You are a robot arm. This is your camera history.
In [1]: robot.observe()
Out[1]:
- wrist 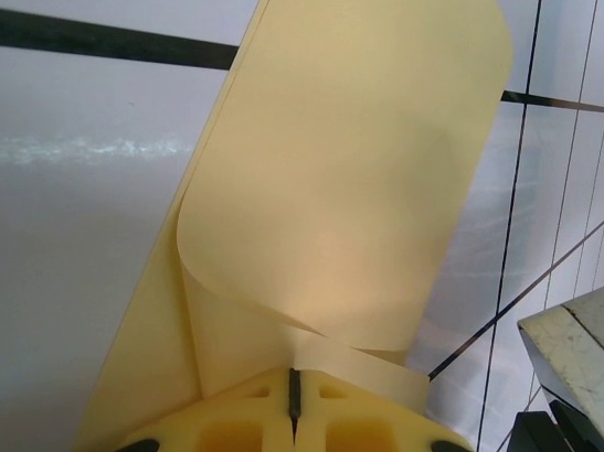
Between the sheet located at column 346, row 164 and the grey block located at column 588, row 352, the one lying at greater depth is the sheet.
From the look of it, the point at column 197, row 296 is 7.4 cm from the camera.
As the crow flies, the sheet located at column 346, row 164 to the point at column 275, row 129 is 2.4 cm.
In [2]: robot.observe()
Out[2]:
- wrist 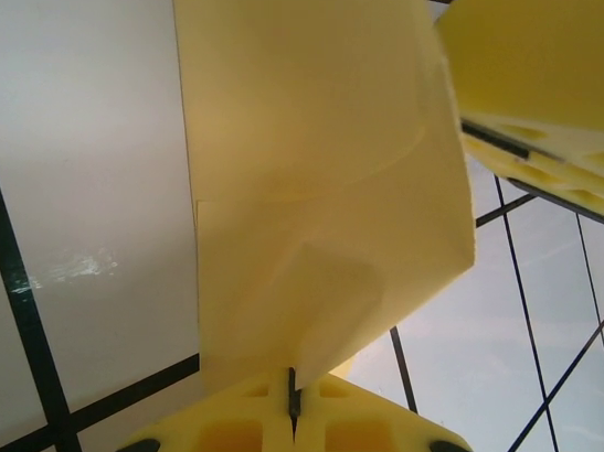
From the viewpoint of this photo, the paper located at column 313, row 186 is 12.8 cm away.
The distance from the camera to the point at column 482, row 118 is 6.2 cm.
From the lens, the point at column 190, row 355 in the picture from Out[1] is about 7.5 cm away.
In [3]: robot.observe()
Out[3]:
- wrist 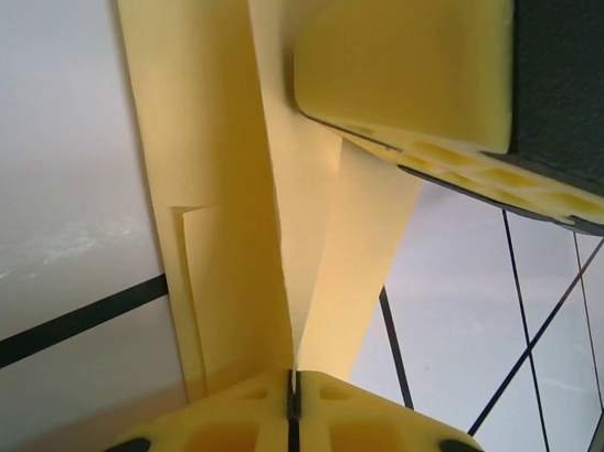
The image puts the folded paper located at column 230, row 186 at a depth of 9.2 cm.
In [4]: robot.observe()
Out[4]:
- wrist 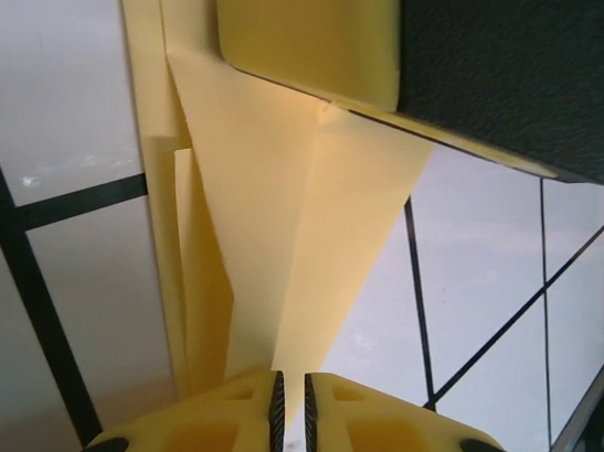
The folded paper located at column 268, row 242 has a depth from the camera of 9.3 cm.
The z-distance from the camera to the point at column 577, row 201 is 23.6 cm.
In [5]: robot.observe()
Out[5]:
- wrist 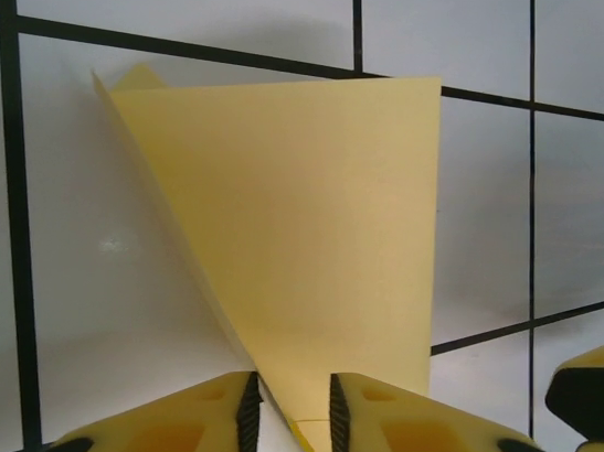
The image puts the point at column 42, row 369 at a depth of 10.0 cm.
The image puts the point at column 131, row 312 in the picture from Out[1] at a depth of 6.5 cm.
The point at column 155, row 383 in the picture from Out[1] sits 7.1 cm from the camera.
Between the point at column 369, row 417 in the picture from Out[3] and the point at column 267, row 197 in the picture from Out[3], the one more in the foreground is the point at column 369, row 417 in the picture from Out[3].
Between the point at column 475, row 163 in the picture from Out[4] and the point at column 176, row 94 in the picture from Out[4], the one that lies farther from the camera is the point at column 475, row 163 in the picture from Out[4].
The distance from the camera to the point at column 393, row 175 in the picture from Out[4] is 12.4 cm.
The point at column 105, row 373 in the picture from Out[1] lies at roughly 6.4 cm from the camera.
